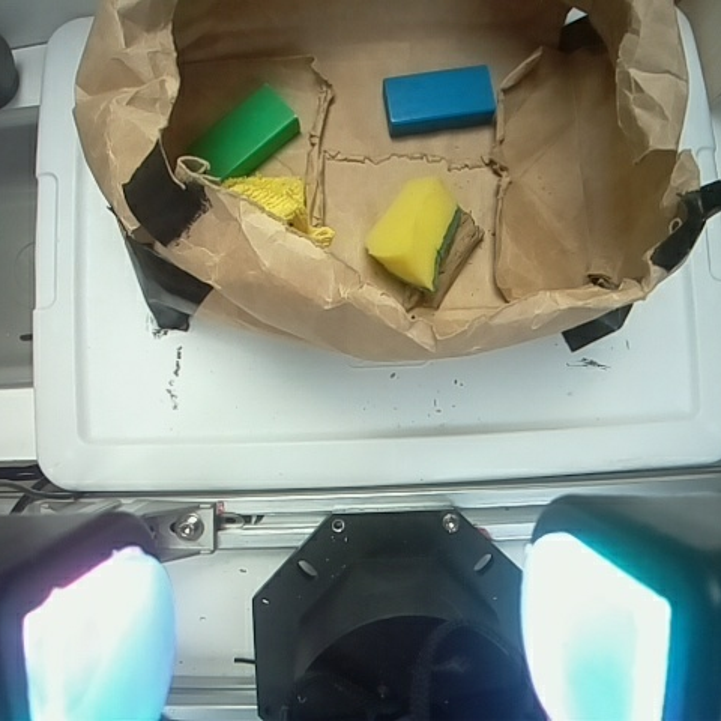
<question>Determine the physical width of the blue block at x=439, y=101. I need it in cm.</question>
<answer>It measures about 3 cm.</answer>
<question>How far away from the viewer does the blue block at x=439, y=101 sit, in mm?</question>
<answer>That's 276 mm.</answer>
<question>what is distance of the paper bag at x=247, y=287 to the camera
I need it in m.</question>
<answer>It's about 0.18 m away.</answer>
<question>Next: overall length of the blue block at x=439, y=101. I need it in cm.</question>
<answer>6 cm or so.</answer>
